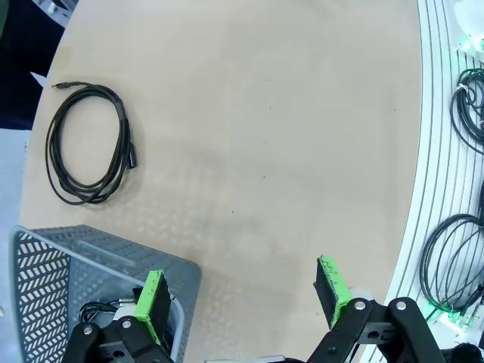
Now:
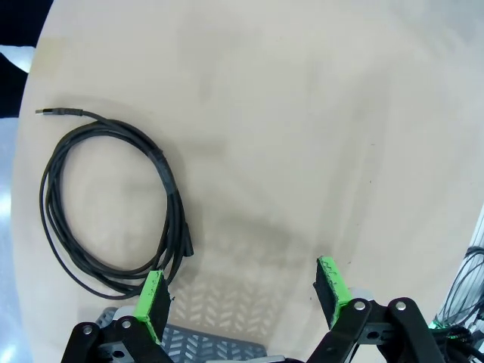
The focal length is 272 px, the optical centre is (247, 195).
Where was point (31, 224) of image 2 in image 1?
[38, 162]
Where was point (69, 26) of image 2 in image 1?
[75, 37]
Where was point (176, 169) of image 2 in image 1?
[130, 110]
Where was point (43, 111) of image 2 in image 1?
[56, 85]
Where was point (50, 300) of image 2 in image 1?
[40, 225]
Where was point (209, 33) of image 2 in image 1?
[153, 30]
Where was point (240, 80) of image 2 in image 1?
[170, 52]
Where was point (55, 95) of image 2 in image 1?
[65, 77]
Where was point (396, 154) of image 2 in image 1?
[293, 83]
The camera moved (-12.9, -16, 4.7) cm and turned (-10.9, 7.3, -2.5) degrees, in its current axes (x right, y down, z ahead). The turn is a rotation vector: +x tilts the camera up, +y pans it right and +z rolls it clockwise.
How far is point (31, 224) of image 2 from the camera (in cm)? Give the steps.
In image 1: (38, 162)
Lens distortion: too large to triangulate
Depth ≈ 23.5 cm
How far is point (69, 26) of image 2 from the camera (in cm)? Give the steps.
In image 1: (75, 37)
Lens distortion: too large to triangulate
Depth ≈ 19.3 cm
